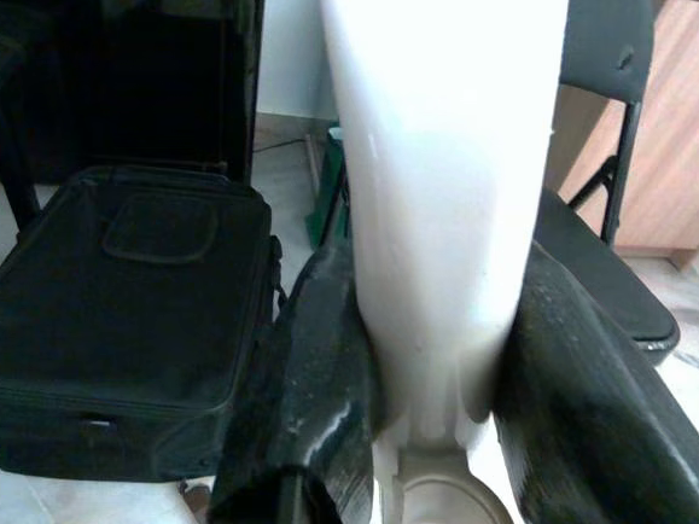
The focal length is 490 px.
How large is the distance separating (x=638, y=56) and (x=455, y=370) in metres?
0.807

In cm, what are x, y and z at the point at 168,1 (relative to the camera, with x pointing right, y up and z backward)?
(-31.2, 45.0, -83.2)

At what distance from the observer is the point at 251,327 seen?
689mm

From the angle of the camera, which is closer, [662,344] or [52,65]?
[662,344]

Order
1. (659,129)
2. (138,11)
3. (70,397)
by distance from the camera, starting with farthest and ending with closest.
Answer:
(659,129), (138,11), (70,397)

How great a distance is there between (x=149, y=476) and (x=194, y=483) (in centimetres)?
6.9

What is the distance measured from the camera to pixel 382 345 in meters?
0.065

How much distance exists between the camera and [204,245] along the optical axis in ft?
2.626

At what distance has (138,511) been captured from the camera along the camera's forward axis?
703 mm

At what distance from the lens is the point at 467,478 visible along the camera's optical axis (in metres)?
0.067

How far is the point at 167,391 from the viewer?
1.890ft

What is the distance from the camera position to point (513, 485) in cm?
6.7

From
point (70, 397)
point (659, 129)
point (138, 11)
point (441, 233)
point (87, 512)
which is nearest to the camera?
point (441, 233)

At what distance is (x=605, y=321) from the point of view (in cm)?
6.0

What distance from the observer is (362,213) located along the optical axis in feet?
0.190

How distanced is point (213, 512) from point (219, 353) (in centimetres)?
59.6

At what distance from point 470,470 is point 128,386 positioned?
0.584 metres

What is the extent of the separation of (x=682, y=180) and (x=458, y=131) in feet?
4.614

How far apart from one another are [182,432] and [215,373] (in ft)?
0.323

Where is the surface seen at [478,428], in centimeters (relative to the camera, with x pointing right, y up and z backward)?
(1.9, -2.5, -7.3)

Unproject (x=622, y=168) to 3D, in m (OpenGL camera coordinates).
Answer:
(0.430, 0.148, -0.757)

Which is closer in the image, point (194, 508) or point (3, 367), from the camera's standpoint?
point (3, 367)

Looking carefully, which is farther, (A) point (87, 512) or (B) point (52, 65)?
(B) point (52, 65)
